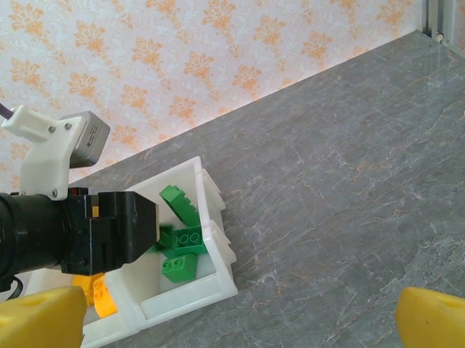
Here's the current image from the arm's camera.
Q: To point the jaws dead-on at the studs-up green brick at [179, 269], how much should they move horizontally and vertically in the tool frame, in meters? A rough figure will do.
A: 0.07 meters left / 0.18 meters down.
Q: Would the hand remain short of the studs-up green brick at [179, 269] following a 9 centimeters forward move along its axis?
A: yes
